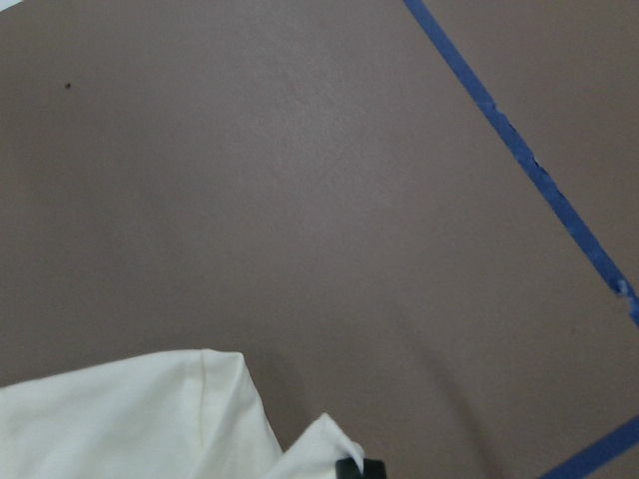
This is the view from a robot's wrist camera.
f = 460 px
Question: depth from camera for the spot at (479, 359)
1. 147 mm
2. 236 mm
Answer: 2. 236 mm

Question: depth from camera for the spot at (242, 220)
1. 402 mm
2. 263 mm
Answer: 2. 263 mm

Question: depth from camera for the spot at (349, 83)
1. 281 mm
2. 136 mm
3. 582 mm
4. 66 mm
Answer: 1. 281 mm

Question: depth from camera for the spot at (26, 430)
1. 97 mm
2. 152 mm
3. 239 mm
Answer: 3. 239 mm

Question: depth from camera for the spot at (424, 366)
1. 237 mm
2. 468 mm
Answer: 1. 237 mm

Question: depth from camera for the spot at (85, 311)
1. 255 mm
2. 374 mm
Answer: 1. 255 mm

